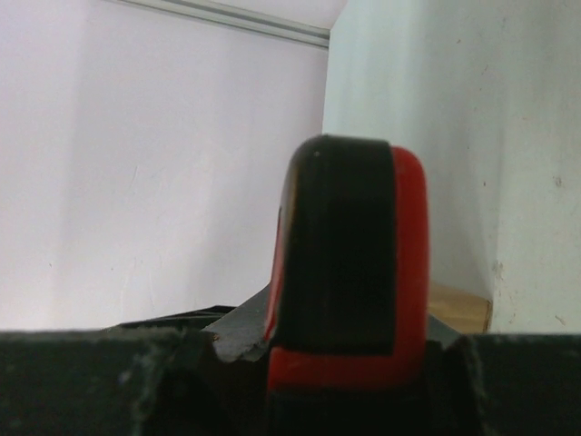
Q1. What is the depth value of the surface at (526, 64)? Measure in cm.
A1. 24.3 centimetres or so.

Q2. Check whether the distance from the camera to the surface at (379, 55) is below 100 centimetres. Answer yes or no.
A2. Yes

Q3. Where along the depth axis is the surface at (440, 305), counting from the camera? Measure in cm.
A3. The camera is 27.1 centimetres from the surface at (440, 305).

